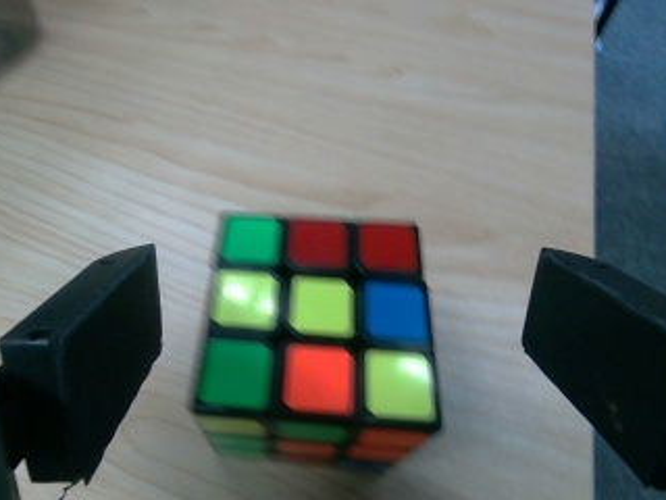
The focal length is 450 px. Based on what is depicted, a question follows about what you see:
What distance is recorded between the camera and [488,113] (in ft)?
0.811

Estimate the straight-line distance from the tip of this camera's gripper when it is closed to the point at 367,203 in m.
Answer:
0.099

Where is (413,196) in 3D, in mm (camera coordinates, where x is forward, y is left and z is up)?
(210, -36, 24)

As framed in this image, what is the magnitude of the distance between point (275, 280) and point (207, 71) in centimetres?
18.4

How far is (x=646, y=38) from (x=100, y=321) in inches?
73.09

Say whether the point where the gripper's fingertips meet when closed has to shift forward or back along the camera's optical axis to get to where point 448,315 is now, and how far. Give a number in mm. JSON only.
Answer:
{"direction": "forward", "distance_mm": 65}

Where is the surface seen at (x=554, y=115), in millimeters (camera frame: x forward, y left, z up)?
(250, -117, 71)

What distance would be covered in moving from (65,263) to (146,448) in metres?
0.084

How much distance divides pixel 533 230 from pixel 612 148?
1169 millimetres

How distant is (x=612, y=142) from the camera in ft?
3.902

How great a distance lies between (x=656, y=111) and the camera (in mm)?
1275

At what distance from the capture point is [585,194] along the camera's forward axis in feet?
0.717

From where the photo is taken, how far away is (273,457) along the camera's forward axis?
138 millimetres

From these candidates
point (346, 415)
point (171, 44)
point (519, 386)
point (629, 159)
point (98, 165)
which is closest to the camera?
point (346, 415)

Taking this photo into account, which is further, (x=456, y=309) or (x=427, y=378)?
(x=456, y=309)

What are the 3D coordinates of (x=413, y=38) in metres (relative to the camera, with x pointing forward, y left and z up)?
(0.283, -0.049, 0.131)

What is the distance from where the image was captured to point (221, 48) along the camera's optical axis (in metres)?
0.264

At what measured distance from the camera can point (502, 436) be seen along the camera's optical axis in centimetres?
15.4

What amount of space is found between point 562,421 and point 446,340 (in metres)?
0.045

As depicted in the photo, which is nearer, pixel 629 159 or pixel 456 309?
pixel 456 309

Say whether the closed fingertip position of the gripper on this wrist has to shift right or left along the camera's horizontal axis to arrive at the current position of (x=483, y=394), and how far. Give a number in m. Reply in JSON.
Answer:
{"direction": "right", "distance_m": 0.053}

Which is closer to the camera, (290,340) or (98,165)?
(290,340)

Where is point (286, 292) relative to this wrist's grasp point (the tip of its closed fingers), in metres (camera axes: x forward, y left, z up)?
(-0.001, 0.011, -0.002)

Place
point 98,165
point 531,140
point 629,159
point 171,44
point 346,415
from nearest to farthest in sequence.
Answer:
point 346,415
point 98,165
point 531,140
point 171,44
point 629,159

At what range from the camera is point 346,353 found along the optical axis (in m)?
0.104

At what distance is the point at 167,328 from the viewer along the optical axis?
0.537 ft

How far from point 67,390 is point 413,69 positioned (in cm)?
25.3
